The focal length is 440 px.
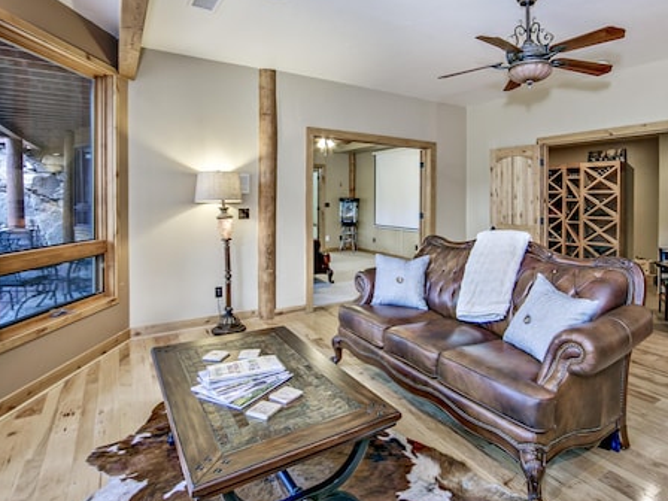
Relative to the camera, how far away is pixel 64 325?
3546 millimetres

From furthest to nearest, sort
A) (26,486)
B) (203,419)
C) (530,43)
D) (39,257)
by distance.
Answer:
(39,257) > (530,43) > (26,486) > (203,419)

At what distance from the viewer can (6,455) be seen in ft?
8.25

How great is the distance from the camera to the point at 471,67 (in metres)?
4.47

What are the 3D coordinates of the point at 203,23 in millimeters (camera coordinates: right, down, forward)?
(-1050, -1873, 3682)

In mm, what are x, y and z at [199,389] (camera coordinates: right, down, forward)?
(-574, 604, 1987)

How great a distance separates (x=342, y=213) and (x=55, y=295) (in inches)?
323

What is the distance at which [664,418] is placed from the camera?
2.54 m

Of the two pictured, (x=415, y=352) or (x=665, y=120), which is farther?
(x=665, y=120)

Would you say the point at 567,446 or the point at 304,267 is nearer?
the point at 567,446

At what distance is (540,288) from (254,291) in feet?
10.9

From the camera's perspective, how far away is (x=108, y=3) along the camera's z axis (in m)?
3.42

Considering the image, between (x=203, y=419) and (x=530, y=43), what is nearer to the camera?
(x=203, y=419)

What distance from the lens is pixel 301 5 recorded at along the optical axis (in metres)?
3.26

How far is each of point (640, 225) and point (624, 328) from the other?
5.70 meters

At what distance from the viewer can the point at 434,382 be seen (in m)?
2.48

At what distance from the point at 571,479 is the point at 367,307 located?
5.84ft

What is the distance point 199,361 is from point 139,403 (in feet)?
3.36

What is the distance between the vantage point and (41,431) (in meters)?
2.75

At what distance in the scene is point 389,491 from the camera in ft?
6.55

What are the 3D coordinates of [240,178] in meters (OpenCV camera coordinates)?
(-0.98, -0.79, 4.83)

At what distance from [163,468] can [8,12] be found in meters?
2.90

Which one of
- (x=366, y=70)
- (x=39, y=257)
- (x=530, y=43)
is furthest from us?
(x=366, y=70)
